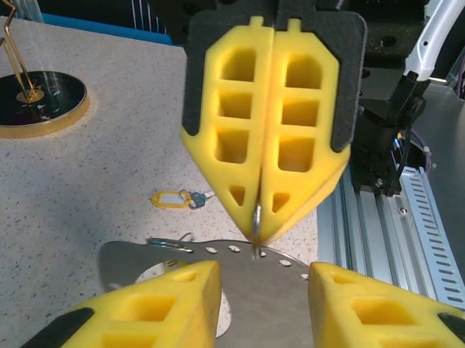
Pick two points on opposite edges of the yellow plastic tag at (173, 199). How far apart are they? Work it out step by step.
Real size ≈ 4.9 cm
Opposite edges: (151, 199), (190, 199)
Size in pixels = 190 - 151 = 39 px
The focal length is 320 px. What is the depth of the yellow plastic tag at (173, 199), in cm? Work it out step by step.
Depth = focal length * real size / size in pixels = 320 * 4.9 / 39 = 40.2 cm
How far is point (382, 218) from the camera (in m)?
0.42
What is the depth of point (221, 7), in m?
0.10
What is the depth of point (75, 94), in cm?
49.7
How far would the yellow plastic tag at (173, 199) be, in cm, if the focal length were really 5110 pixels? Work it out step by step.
Depth = focal length * real size / size in pixels = 5110 * 4.9 / 39 = 642.0 cm
